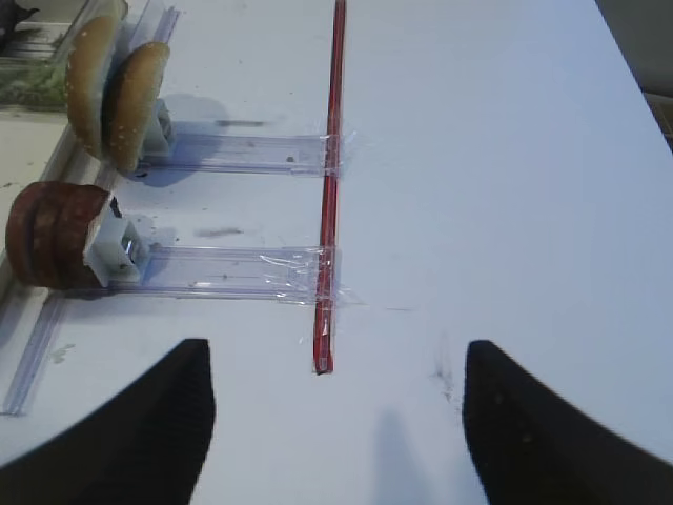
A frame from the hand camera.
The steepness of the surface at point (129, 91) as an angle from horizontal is 29°.
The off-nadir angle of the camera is 34°.
